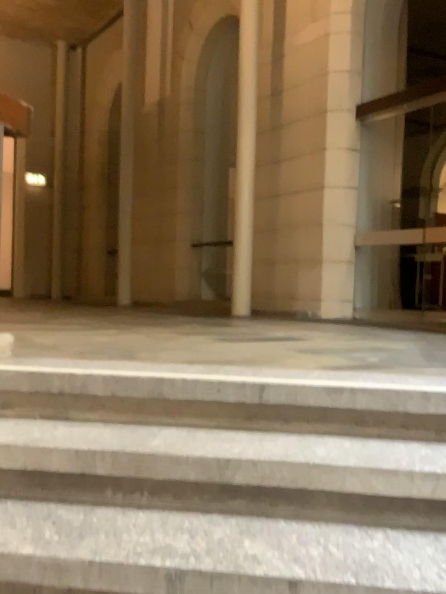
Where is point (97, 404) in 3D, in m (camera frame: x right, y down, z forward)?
(-0.39, 0.33, 2.26)

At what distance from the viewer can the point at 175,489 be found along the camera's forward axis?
1.97 meters

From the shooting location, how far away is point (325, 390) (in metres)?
2.09

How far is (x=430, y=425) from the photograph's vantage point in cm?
208

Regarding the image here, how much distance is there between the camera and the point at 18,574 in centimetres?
164

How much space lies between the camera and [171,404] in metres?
2.20

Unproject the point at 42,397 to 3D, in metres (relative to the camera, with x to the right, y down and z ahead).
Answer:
(-0.56, 0.31, 2.28)

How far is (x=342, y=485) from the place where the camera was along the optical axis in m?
1.82

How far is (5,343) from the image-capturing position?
2.58 meters

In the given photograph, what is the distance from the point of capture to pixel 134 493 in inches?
77.0

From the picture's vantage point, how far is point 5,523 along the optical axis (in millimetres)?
1769

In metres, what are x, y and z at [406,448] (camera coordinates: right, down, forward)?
(0.49, 0.41, 1.93)
